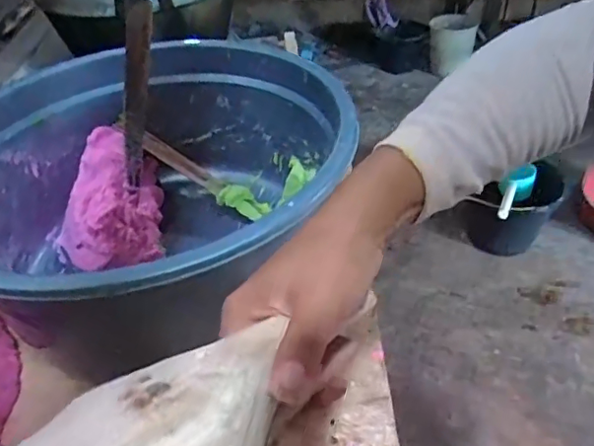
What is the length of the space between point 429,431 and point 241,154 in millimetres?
1028

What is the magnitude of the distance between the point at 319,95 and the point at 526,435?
1.198 m

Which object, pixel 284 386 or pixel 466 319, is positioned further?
pixel 466 319

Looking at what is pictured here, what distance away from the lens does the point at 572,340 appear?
5.284ft

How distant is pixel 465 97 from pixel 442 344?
138.7 cm

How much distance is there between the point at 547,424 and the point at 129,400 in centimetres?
148.7

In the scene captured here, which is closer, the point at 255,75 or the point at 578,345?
the point at 255,75

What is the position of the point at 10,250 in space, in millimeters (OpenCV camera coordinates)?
(-313, 29, 614)

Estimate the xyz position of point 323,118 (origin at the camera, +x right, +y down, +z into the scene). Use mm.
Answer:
(29, -112, 596)

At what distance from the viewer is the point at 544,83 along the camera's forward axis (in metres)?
0.319

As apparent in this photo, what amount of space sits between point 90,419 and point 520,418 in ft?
4.872

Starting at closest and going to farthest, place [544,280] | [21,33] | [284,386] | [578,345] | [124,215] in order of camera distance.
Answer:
1. [284,386]
2. [124,215]
3. [21,33]
4. [578,345]
5. [544,280]

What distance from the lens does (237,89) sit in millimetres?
683

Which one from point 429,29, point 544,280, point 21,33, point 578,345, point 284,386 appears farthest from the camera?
point 429,29

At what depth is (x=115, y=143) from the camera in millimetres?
665

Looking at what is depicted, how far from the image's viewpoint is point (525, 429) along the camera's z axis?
1426 mm

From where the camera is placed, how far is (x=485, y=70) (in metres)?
0.323

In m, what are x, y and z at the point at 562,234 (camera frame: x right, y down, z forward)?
(0.885, 0.037, 1.847)

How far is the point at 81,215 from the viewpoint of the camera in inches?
24.70

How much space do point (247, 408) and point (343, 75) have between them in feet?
8.793

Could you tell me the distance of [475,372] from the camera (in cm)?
155.3

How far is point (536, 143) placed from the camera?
32.6cm

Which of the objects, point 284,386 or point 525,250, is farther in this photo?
point 525,250
